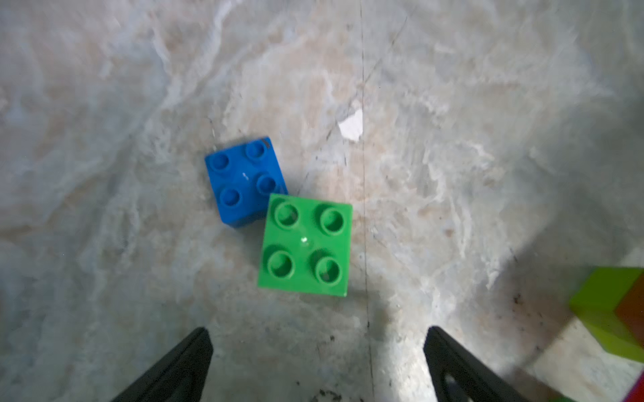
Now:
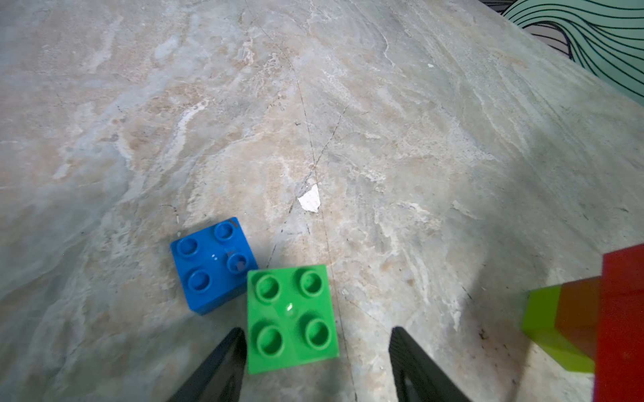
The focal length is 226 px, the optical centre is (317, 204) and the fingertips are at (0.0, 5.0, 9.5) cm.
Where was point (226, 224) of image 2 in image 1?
[257, 143]
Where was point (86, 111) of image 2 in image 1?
[121, 1]
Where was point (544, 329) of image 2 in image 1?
[597, 309]
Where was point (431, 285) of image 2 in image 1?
[473, 239]
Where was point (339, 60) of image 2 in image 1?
out of view
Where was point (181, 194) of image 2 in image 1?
[216, 105]
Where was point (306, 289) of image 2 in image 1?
[326, 226]
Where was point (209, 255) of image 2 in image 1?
[240, 173]
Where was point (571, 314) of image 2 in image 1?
[642, 303]
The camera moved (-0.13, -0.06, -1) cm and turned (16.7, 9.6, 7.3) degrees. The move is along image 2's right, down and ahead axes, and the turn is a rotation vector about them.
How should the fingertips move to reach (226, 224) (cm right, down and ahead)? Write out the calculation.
Same point in image 1: (257, 143)
Lens distortion: small
Without the rotation = (257, 143) rotated by (-16.7, -9.6, -7.3) degrees = (213, 219)
Parallax in x = 213 − 226 = -13 px
Pixels from centre = 213 − 317 = -104 px
Depth = (focal length × move right − pixels from centre × move ahead) / parallax = (226 × (-0.13) − (-104) × (-1)) / (-13) = (-29.38 − 104) / (-13) = -133.38 / (-13) = 10.3 cm
Right of the camera = (x − centre x) × depth / focal length = (226 − 317) × 10.3 / 226 = -4.1 cm
Down from the camera = (y − centre y) × depth / focal length = (224 − 204) × 10.3 / 226 = 0.9 cm
Offset = (right, down, depth) − fingertips = (-4.1, 0.9, 10.3) − (0.0, 5.0, 9.5) = (-4.1, -4.1, 0.8) cm
Between the fingers? no
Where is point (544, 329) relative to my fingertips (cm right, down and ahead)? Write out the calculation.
Same point in image 1: (597, 309)
Lens distortion: small, but non-square pixels can throw off triangulation
Estimated depth ≈ 13.3 cm
Right of the camera ≈ 13.4 cm
Down from the camera ≈ 6.9 cm
Offset = (right, down, depth) − fingertips = (13.4, 6.9, 13.3) − (0.0, 5.0, 9.5) = (13.4, 1.9, 3.8) cm
Between the fingers? no
